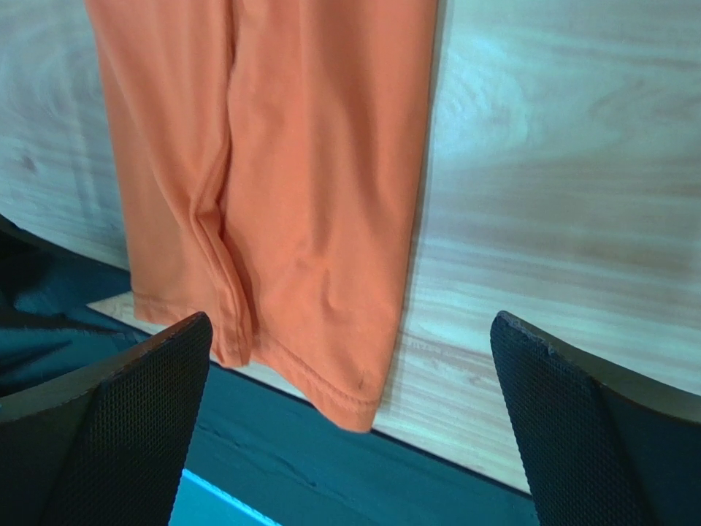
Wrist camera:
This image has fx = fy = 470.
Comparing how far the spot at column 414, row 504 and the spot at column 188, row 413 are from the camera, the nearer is the spot at column 188, row 413.
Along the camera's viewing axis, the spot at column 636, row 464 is 72 mm out.
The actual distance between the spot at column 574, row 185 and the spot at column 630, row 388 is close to 100 mm.
